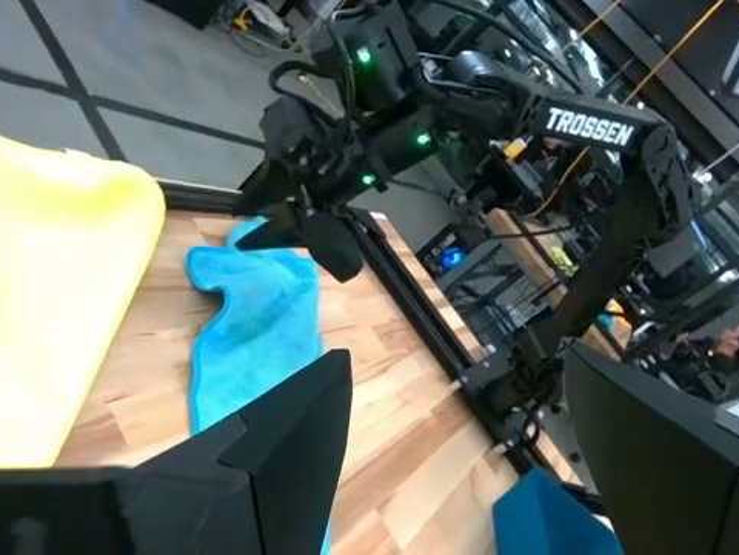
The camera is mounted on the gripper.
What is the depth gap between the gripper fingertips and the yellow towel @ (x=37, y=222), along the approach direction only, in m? 0.266
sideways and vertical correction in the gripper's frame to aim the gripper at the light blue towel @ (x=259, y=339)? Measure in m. left: 0.152 / down: 0.155
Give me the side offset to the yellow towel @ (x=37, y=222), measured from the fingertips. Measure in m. left: 0.290
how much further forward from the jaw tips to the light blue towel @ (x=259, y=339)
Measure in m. 0.325
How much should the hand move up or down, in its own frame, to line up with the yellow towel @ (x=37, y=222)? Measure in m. down: 0.029
